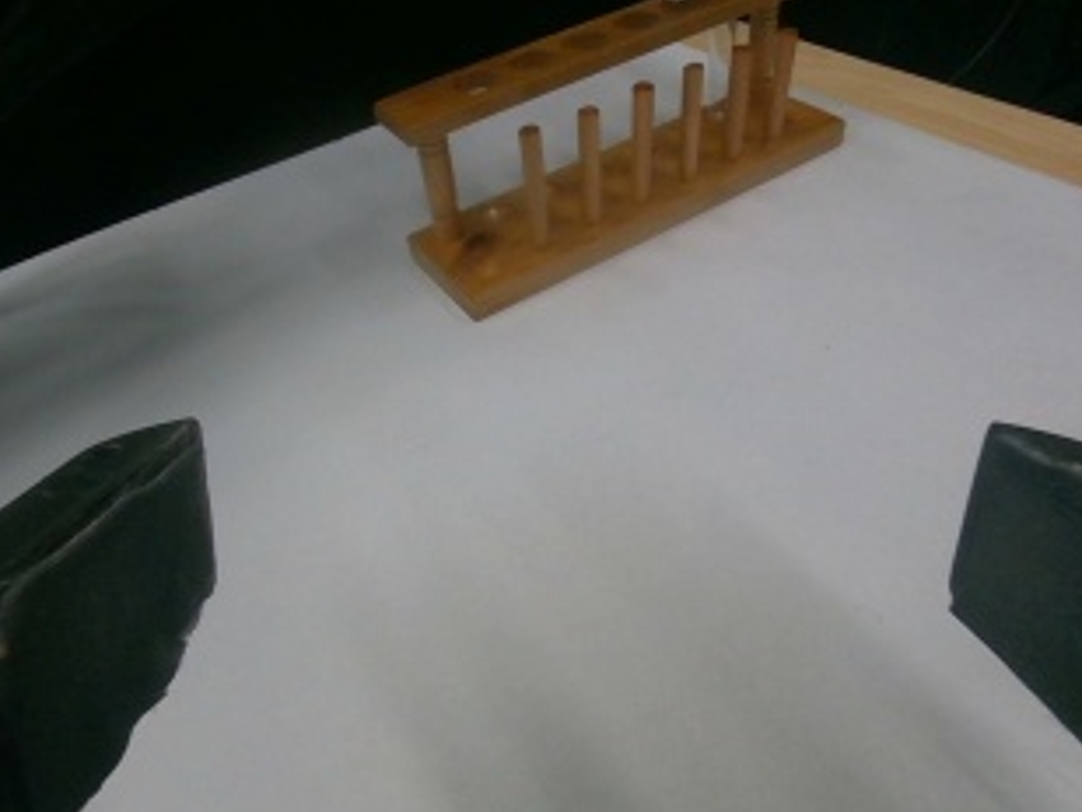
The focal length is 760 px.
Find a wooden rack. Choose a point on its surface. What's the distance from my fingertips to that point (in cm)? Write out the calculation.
Where the fingertips would meet: at (563, 463), depth ≈ 11.2 cm
Wooden rack: at (505, 246), depth ≈ 36.8 cm
Forward = object depth - fingertip depth = 36.8 - 11.2 = 25.6 cm
Right of the fingertips ≈ -0.7 cm
Down from the fingertips ≈ -8.6 cm
Distance = √(forward² + right² + down²) = √(25.6² + (-0.7)² + (-8.6)²) = 27.0 cm
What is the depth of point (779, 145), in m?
0.400
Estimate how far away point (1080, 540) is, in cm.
7.2
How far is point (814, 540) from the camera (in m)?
0.252
